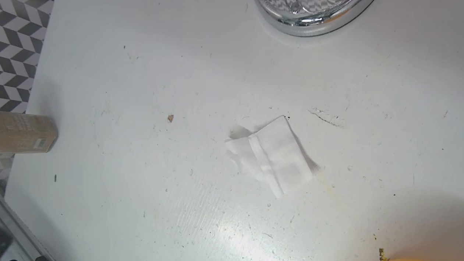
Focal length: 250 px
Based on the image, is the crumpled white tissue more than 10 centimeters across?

No.

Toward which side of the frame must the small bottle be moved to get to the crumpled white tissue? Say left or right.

right

